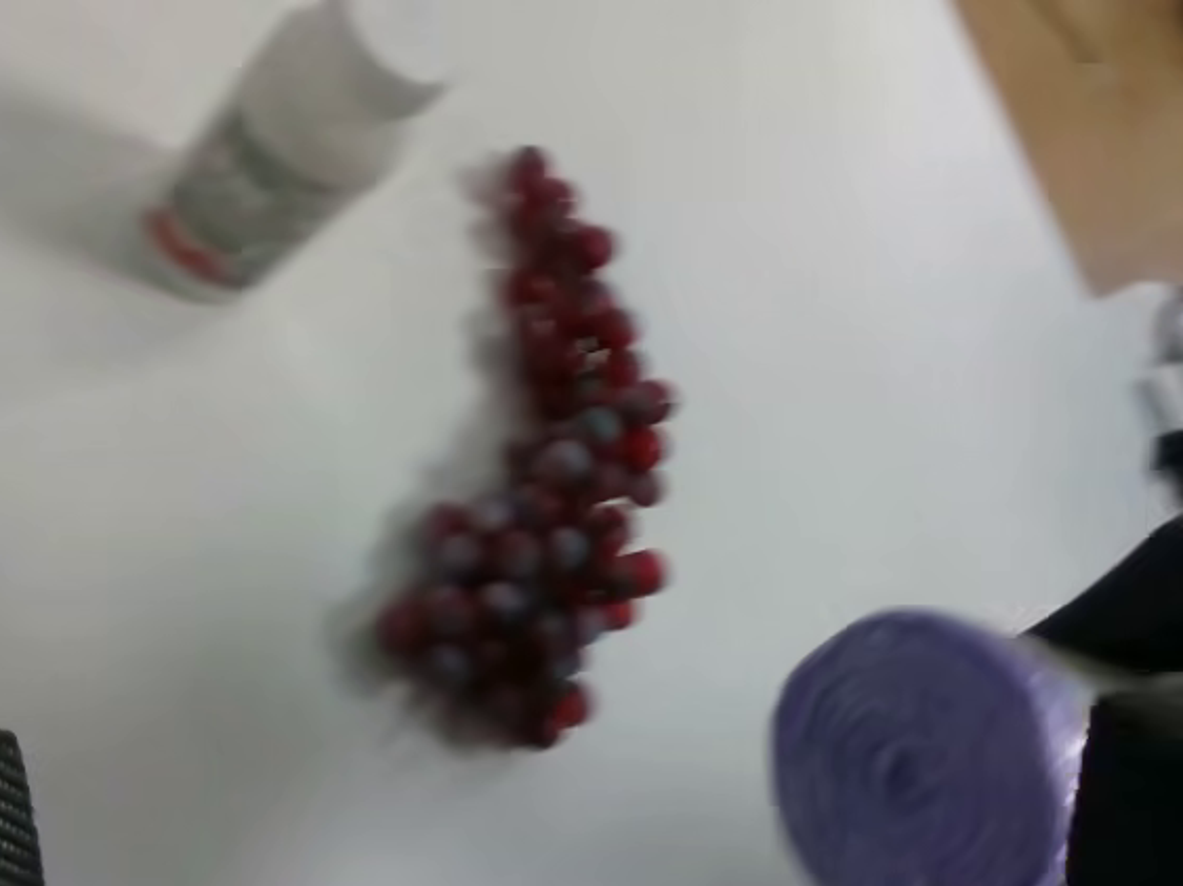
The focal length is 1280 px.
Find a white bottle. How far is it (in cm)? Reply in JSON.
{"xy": [307, 135], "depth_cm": 37.7}
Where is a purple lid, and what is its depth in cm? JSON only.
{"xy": [927, 735], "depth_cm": 23.6}
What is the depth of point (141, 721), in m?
0.417
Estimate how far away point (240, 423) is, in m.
0.465
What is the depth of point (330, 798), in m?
0.447
